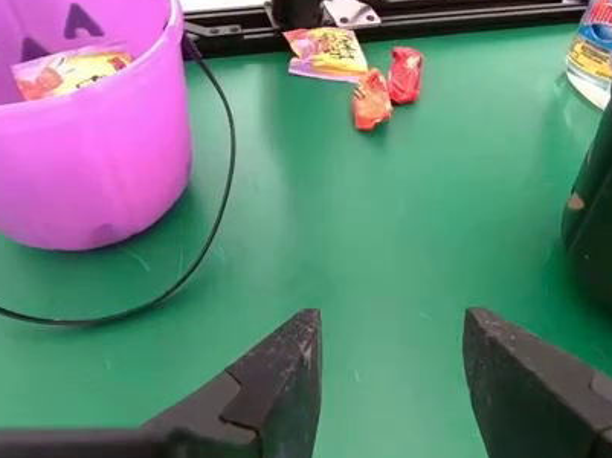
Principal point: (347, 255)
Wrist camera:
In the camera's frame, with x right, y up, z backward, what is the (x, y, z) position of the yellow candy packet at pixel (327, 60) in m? [-0.017, 0.189, -0.493]
